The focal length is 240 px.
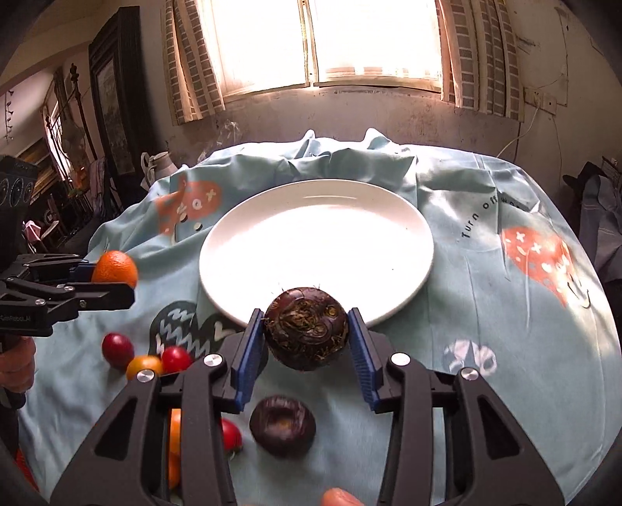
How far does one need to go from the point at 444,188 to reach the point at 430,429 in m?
0.342

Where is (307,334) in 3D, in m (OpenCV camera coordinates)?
(0.000, 0.036, 0.103)

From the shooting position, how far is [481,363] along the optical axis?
0.451 feet

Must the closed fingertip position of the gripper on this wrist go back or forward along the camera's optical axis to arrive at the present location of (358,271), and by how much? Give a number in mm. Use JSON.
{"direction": "forward", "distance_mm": 111}

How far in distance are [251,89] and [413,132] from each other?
0.765 meters

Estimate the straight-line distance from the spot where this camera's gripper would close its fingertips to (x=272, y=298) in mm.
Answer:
104

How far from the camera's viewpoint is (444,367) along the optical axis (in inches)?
5.94

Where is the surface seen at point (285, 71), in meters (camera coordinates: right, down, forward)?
(-0.099, -0.795, 0.817)

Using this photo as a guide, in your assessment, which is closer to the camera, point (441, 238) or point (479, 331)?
point (479, 331)

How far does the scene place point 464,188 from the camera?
0.956 ft

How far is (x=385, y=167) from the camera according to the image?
34.3 centimetres

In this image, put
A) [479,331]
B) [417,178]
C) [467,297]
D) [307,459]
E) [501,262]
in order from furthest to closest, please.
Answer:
[417,178] > [501,262] > [467,297] > [479,331] > [307,459]

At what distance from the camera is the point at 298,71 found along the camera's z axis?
31.28 inches

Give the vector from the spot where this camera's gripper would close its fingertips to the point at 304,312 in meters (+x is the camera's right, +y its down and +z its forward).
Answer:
(-0.003, -0.009, -0.021)

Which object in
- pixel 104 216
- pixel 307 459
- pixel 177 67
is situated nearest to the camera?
pixel 307 459

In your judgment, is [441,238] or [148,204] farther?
[148,204]

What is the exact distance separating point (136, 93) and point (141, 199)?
0.757 meters

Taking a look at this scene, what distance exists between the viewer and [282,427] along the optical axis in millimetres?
125

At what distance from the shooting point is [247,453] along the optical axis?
125 mm

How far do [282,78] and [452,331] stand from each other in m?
1.099

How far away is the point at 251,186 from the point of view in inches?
15.04

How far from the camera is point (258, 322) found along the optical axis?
0.354ft

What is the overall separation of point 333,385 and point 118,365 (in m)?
0.217

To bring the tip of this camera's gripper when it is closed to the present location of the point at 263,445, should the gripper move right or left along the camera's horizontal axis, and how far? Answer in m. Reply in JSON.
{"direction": "left", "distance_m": 0.031}

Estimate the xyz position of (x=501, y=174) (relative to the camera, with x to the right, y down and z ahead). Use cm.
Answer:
(36.7, -15.0, 32.3)

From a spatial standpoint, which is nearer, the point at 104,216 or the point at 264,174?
the point at 264,174

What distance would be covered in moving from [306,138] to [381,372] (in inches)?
21.74
